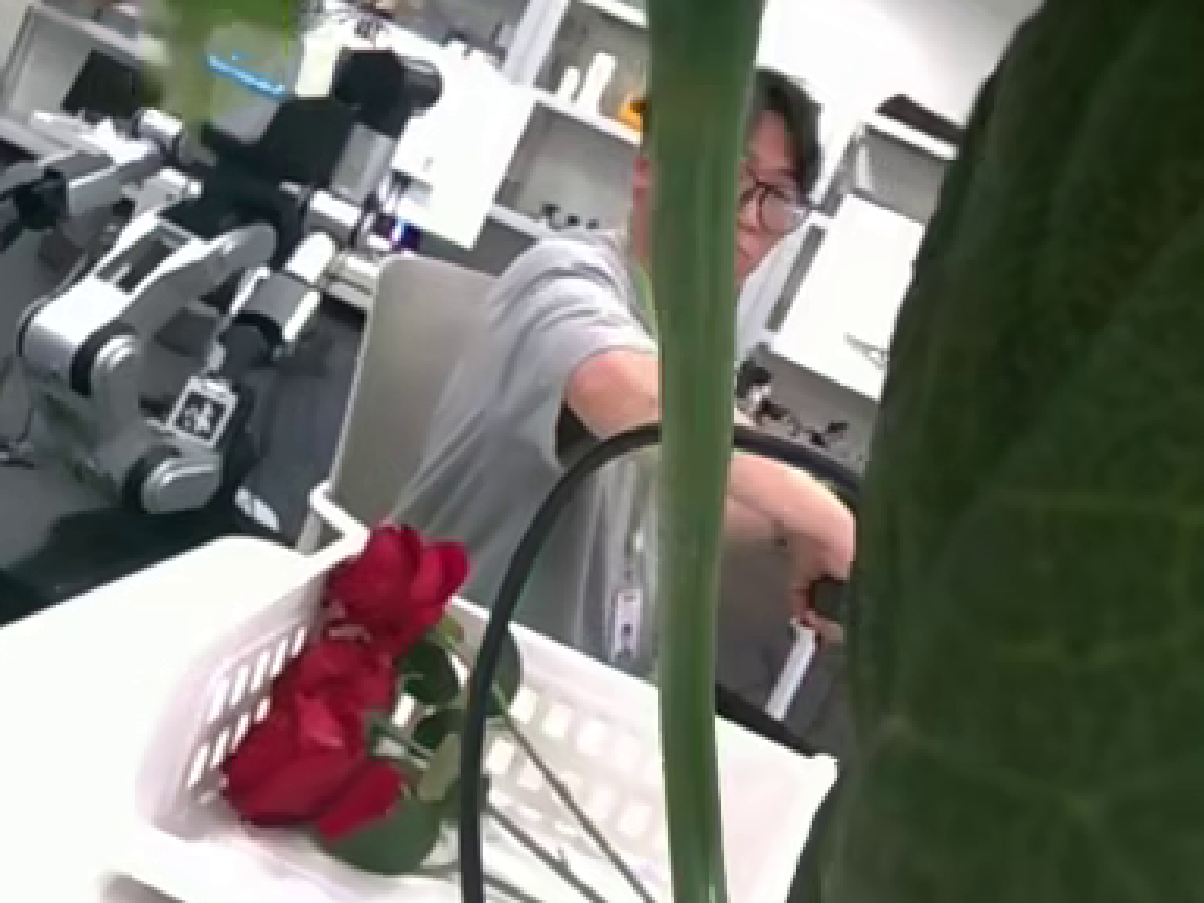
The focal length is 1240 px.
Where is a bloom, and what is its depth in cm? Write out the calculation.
Pixel: (396, 587)
Edge pixels: (365, 628), (426, 540)
Size in pixels = √((426 − 365)² + (628 − 540)²) = 107 px
True size ≈ 6.5 cm
Distance = focal length × true size / size in pixels = 1240 × 6.5 / 107 = 75.3 cm
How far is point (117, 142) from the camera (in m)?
2.29
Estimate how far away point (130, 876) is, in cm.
59.8
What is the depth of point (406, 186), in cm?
302.2
